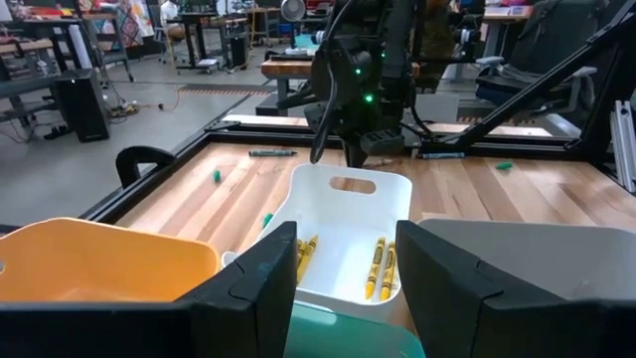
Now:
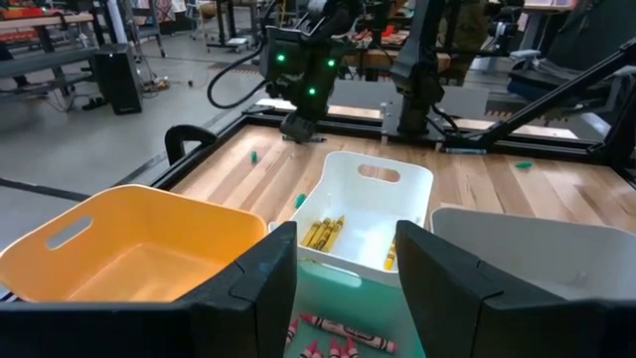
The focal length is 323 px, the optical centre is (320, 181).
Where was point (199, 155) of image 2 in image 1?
[154, 178]
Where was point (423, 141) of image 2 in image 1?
[399, 148]
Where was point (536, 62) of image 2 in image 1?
[500, 68]
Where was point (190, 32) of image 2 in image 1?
[159, 55]
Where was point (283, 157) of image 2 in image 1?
[250, 175]
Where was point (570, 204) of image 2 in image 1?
[556, 203]
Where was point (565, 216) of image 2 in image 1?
[554, 217]
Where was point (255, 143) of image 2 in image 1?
[220, 162]
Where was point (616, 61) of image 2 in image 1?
[584, 55]
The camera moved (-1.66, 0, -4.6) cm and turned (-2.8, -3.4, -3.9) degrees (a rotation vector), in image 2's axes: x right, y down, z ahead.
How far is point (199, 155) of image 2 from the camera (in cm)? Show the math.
Match in image 1: (154, 178)
Lens distortion: small
Corrected for the turn = (154, 178) rotated by (2.8, 3.4, 3.9) degrees = (178, 152)
Parallax in x = 178 - 199 = -21 px
Pixels from centre = 178 - 320 = -142 px
Depth = (focal length · move right - pixels from centre · move ahead) / parallax = (323 · (-1.66) - (-142) · (-4.6)) / (-21) = (-536.18 - 653.2) / (-21) = -1189.38 / (-21) = 56.6 cm
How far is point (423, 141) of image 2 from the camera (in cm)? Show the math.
Match in image 1: (399, 148)
Lens distortion: small
Corrected for the turn = (399, 148) rotated by (2.8, 3.4, 3.9) degrees = (423, 138)
Parallax in y = 138 - 141 = -3 px, too small to triangulate
Estimated depth ≈ 64.9 cm
